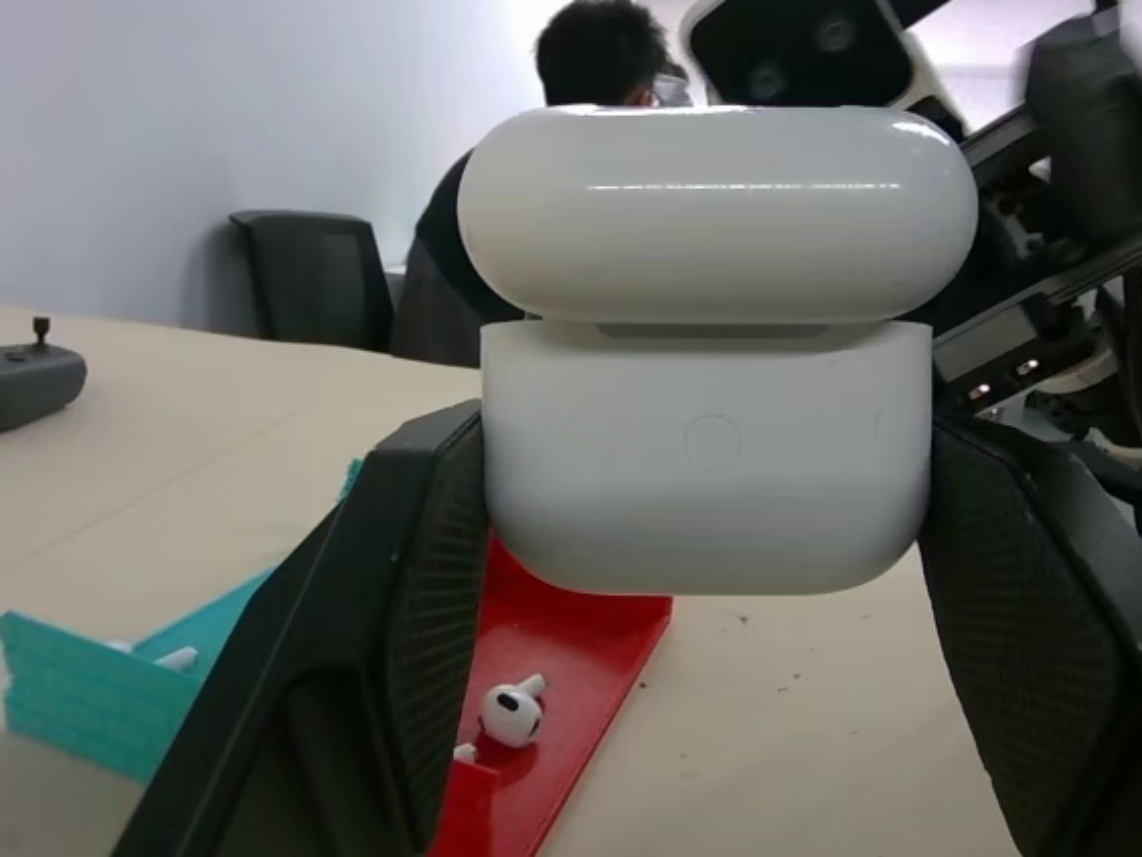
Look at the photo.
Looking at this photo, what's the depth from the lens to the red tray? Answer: 32.2 cm
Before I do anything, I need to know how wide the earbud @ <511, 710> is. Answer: 1.9 cm
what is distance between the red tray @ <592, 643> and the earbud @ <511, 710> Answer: 6.7 cm
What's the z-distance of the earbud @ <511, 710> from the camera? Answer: 25.8 cm
